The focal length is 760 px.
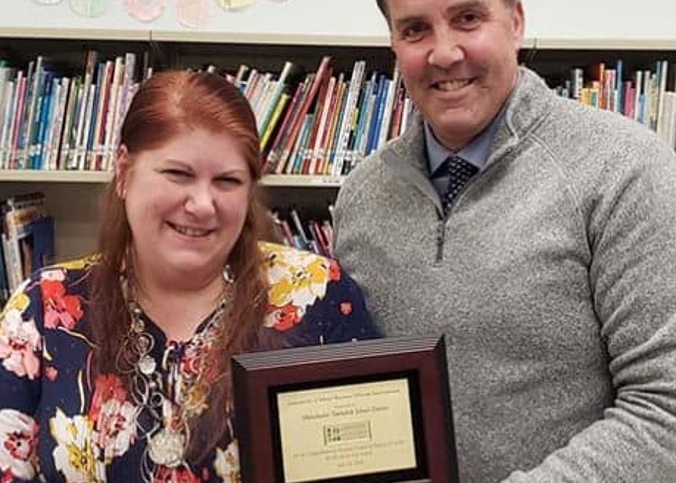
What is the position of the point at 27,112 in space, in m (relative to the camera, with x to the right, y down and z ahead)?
(-0.98, -0.41, 2.39)

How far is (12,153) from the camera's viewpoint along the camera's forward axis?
7.85 ft

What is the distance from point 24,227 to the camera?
2.48m

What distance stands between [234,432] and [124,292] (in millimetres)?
311

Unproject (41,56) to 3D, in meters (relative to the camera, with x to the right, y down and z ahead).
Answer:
(-1.00, -0.63, 2.57)

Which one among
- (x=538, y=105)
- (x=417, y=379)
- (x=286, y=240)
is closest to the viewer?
(x=417, y=379)

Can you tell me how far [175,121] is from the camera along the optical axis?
1.21m

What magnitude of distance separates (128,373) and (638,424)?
765 mm

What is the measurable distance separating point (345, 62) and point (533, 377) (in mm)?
1633

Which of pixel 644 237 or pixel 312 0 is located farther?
pixel 312 0

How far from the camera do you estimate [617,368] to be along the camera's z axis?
115 centimetres

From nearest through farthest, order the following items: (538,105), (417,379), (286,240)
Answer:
1. (417,379)
2. (538,105)
3. (286,240)

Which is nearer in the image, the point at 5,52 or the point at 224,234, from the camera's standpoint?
the point at 224,234

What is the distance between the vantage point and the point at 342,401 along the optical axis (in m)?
1.07

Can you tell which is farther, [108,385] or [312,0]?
[312,0]

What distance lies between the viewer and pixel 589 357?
1.20m

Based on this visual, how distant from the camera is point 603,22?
2683mm

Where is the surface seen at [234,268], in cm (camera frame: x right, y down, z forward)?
(-18, 5, 132)

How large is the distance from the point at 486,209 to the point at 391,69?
4.65ft

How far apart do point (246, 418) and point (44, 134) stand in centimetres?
168

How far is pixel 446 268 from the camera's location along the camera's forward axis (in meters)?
1.24

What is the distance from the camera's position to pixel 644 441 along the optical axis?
1064mm

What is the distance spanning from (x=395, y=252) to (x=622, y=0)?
1858 millimetres
